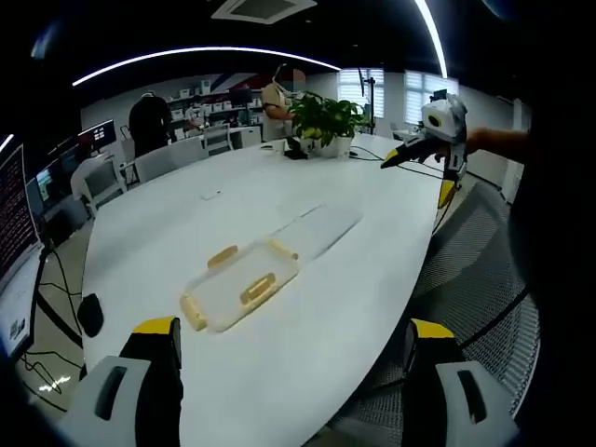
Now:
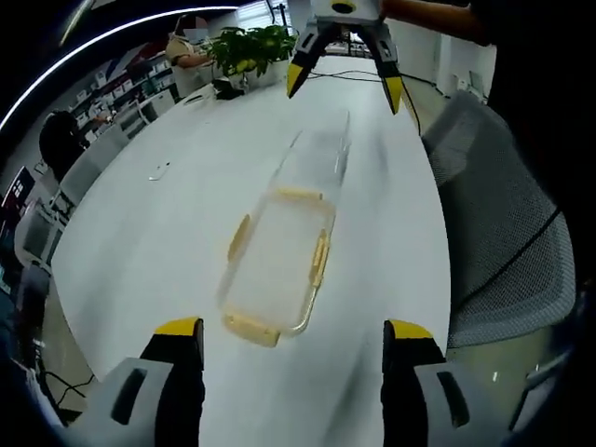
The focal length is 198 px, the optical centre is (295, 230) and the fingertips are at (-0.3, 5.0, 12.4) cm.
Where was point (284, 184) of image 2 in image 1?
[277, 240]
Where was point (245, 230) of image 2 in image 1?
[230, 256]
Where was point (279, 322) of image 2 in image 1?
[212, 318]
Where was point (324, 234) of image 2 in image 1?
[272, 278]
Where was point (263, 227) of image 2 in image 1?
[244, 261]
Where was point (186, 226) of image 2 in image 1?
[202, 238]
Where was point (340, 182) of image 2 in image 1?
[316, 256]
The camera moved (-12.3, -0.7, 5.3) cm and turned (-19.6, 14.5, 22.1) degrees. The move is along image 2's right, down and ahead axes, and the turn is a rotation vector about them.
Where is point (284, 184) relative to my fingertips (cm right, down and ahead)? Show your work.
In image 1: (277, 240)
Lens distortion: small
Corrected for the turn = (277, 240) rotated by (19.6, -14.5, -22.1) degrees = (215, 188)
Shift in x = 215 - 284 = -69 px
Pixels from centre = 215 - 295 = -80 px
Depth = (focal length * move right - pixels from centre * move ahead) / shift = (198 * (-12.3) - (-80) * 5.3) / (-69) = (-2435.4 - (-424)) / (-69) = -2011.4 / (-69) = 29.2 cm
Right of the camera = (x - centre x) * depth / focal length = (284 - 295) * 29.2 / 198 = -1.6 cm
Down from the camera = (y - centre y) * depth / focal length = (184 - 230) * 29.2 / 198 = -6.8 cm
From the fingertips = (right, down, depth) - fingertips = (-1.6, -6.8, 29.2) - (-0.3, 5.0, 12.4) = (-1.3, -11.8, 16.8) cm
If I closed now, would that point be between the fingertips? no
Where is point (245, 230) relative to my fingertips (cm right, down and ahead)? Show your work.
In image 1: (230, 256)
Lens distortion: small
Corrected for the turn = (230, 256) rotated by (19.6, -14.5, -22.1) degrees = (173, 224)
Shift in x = 173 - 245 = -72 px
Pixels from centre = 173 - 295 = -122 px
Depth = (focal length * move right - pixels from centre * move ahead) / shift = (198 * (-12.3) - (-122) * 5.3) / (-72) = (-2435.4 - (-646.6)) / (-72) = -1788.8 / (-72) = 24.8 cm
Right of the camera = (x - centre x) * depth / focal length = (245 - 295) * 24.8 / 198 = -6.3 cm
Down from the camera = (y - centre y) * depth / focal length = (230 - 230) * 24.8 / 198 = 0.0 cm
From the fingertips = (right, down, depth) - fingertips = (-6.3, 0.0, 24.8) - (-0.3, 5.0, 12.4) = (-6.0, -5.0, 12.4) cm
If I closed now, would that point be between the fingertips? no
